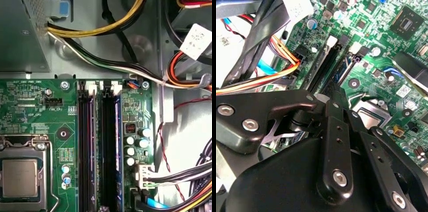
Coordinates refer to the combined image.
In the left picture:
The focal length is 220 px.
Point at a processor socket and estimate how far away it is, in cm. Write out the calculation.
Position in the image: (19, 179)
Opposite edges: (19, 159), (19, 197)
Size in pixels = 197 - 159 = 38 px
Real size ~ 3.3 cm
Distance = focal length * real size / size in pixels = 220 * 3.3 / 38 = 19.1 cm
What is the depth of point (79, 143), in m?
0.193
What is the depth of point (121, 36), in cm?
20.6
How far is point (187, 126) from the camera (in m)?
0.213
